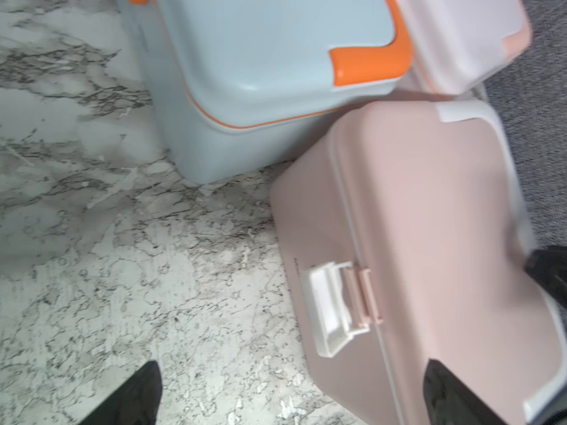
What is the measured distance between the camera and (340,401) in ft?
0.745

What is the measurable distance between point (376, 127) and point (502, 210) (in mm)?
110

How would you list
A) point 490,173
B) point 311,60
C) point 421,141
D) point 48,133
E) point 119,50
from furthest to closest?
point 119,50 > point 48,133 > point 490,173 > point 421,141 > point 311,60

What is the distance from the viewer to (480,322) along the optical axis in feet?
0.543

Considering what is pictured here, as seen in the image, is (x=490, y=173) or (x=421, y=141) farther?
(x=490, y=173)

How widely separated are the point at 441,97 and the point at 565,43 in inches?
17.97

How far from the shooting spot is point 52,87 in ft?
0.746

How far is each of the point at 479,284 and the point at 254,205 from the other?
19.1 centimetres

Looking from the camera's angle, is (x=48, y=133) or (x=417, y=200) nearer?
(x=417, y=200)

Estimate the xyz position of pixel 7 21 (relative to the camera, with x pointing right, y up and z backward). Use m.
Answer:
(-0.214, 0.139, -0.222)

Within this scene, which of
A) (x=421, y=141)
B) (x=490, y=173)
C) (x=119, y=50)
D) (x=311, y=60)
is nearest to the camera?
(x=311, y=60)

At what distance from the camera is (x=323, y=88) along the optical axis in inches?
6.17

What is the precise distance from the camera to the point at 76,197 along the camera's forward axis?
0.221 metres

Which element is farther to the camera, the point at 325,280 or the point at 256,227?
the point at 256,227

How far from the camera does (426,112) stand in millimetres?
180

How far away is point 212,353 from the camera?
243 mm

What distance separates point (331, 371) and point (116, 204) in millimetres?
216

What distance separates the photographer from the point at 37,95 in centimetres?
22.2

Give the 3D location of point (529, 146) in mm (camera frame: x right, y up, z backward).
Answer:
(466, 116, -530)

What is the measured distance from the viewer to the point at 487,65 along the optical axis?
227 millimetres

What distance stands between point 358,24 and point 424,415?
20.9 cm

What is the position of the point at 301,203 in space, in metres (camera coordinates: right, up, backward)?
(0.015, 0.006, -0.226)
